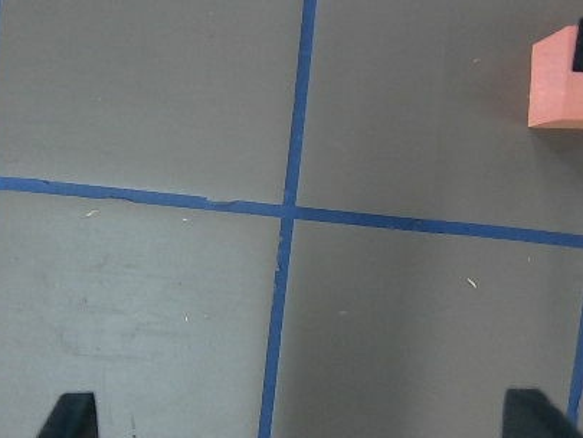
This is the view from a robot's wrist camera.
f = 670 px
the orange block lateral position vs fingertips = 19.6 cm to the right
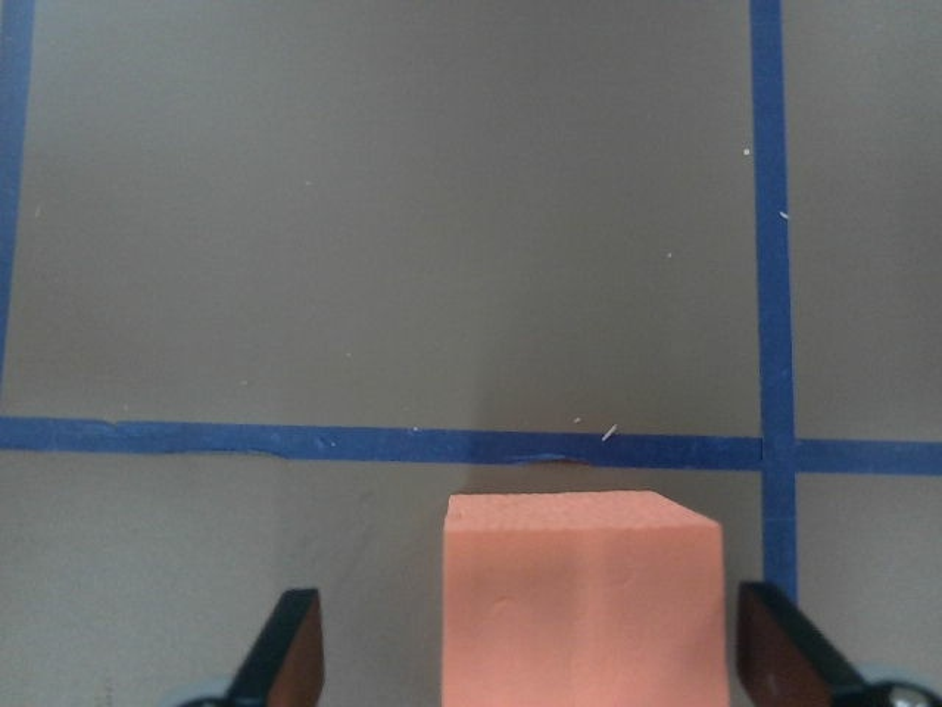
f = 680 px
the orange block lateral position vs fingertips = 1.0 cm to the right
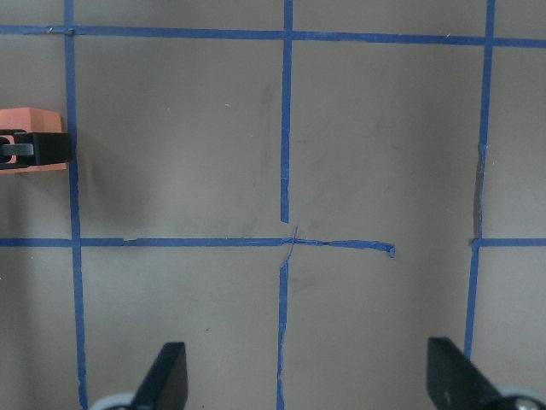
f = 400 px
the orange block lateral position vs fingertips = 25.4 cm to the left
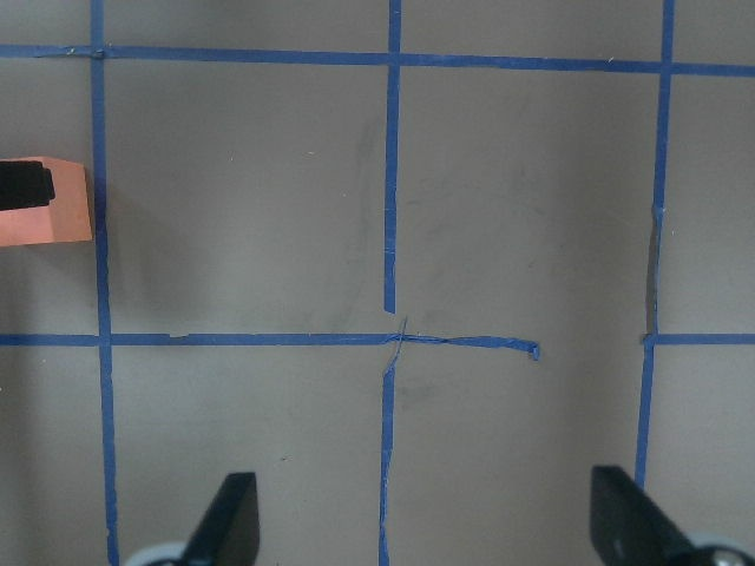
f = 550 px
the orange block lateral position vs fingertips = 25.4 cm to the left
